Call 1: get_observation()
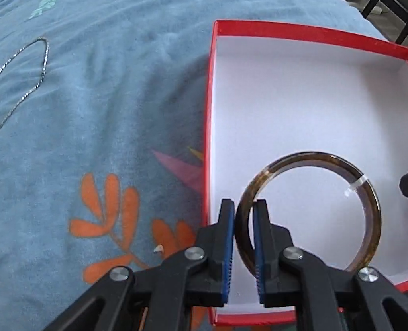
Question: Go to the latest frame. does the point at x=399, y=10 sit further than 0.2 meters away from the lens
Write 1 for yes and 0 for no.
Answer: 1

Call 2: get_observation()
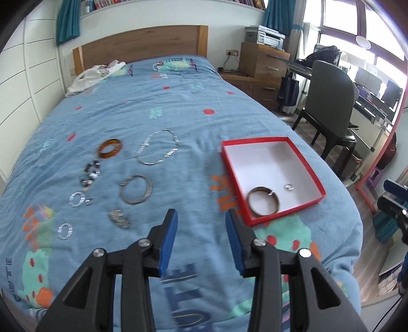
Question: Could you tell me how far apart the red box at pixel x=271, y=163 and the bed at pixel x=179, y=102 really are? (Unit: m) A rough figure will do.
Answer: 0.47

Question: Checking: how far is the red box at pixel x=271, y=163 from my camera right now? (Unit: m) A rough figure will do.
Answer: 0.38

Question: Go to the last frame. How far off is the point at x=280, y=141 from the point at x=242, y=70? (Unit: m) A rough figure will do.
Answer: 1.73

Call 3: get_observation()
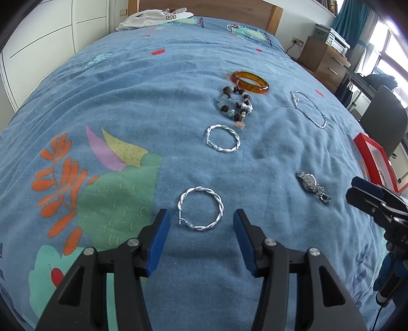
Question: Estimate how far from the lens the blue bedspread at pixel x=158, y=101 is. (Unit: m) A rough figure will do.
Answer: 0.18

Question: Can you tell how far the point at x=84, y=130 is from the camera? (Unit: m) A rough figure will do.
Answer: 0.15

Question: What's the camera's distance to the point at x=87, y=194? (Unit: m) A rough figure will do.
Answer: 0.12

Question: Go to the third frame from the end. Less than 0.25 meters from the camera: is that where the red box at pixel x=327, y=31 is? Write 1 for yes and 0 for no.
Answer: 1

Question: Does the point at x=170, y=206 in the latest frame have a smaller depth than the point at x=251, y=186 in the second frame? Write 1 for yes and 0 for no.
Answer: 1

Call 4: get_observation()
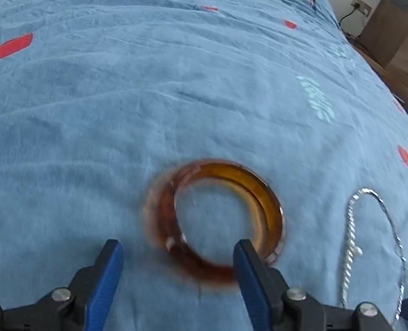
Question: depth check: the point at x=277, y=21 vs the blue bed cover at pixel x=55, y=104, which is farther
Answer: point at x=277, y=21

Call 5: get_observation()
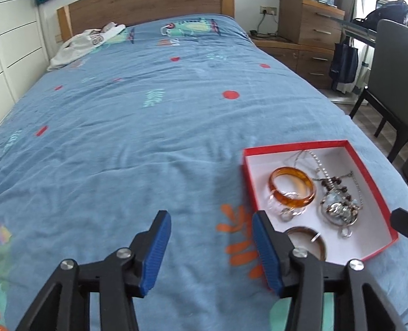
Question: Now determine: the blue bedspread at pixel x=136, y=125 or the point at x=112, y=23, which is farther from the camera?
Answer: point at x=112, y=23

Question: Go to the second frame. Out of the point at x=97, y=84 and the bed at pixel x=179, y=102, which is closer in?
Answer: bed at pixel x=179, y=102

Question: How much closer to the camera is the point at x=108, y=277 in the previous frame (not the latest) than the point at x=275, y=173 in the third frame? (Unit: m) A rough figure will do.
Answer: 0.07

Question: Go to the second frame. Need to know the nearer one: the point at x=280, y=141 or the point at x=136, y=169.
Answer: point at x=136, y=169

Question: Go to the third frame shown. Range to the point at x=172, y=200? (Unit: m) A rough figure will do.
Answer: 0.13

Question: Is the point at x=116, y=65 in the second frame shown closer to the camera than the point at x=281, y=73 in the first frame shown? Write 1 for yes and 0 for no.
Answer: 0

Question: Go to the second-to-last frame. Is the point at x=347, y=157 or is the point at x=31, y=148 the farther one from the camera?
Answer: point at x=347, y=157

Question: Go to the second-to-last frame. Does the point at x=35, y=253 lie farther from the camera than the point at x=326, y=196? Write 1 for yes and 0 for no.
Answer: 0

